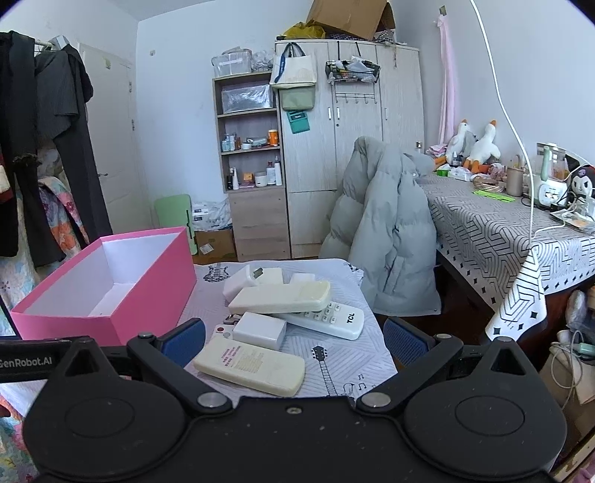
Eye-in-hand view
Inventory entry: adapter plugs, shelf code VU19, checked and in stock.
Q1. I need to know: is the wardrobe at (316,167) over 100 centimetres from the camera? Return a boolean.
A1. True

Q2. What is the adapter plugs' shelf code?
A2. The shelf code for the adapter plugs is VU19.

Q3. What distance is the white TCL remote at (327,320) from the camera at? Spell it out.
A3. Thirty-six centimetres

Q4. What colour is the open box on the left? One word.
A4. Pink

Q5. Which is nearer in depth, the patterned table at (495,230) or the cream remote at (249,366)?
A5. The cream remote

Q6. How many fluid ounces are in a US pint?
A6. 16 fluid ounces

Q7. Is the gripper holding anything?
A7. No, its jaws are open and empty.

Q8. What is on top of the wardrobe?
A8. An open cardboard box and a yellow bag are among the things on top of it.

